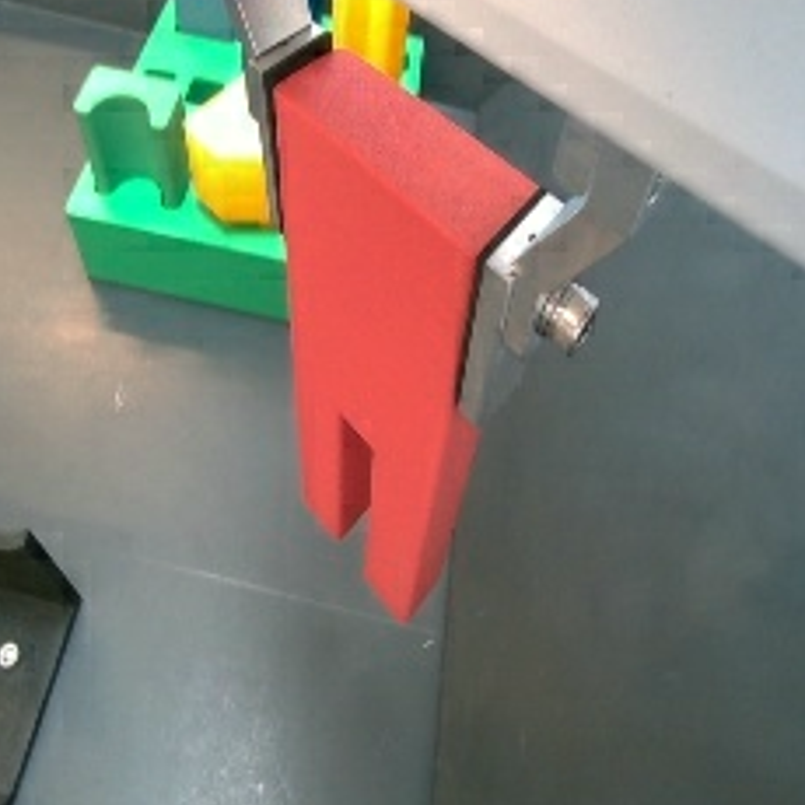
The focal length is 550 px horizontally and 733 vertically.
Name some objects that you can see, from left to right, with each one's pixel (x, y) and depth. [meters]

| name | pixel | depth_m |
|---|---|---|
| green block | [124, 236] | 0.371 |
| green block | [131, 124] | 0.358 |
| yellow block | [225, 148] | 0.329 |
| green block | [414, 47] | 0.479 |

